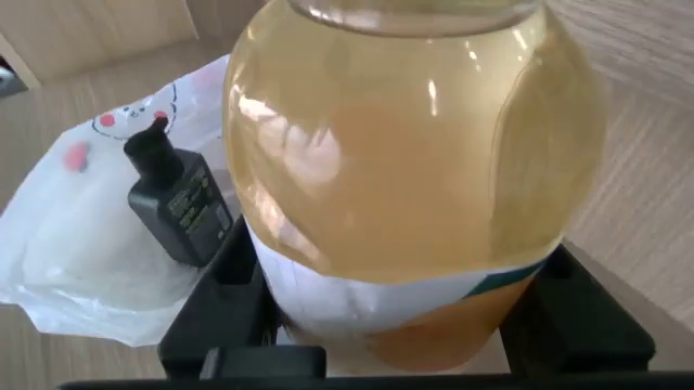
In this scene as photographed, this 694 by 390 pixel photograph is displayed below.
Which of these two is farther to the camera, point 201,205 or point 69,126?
point 69,126

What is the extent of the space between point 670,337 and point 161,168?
42.3 cm

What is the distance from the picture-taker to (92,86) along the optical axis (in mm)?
580

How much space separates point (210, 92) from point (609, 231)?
37.4 centimetres

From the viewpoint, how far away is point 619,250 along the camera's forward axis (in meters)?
0.298

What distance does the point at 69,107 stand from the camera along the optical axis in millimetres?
540

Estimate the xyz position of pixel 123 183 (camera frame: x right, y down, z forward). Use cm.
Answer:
(-21.6, -1.0, 34.3)

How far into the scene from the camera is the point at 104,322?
0.280 m

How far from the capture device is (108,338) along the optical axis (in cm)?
29.9

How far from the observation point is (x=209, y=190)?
319 mm

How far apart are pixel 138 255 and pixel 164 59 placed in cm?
43.4

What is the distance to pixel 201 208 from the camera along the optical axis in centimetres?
31.4

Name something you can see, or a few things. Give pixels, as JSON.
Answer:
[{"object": "bottle", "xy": [412, 172]}]

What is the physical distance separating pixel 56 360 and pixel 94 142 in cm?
18.5

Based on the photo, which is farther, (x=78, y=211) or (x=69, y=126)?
(x=69, y=126)

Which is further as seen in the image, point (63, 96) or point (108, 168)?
point (63, 96)

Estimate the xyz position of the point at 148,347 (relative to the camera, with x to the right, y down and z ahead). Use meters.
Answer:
(-0.164, 0.128, 0.293)

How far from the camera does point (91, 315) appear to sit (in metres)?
0.271
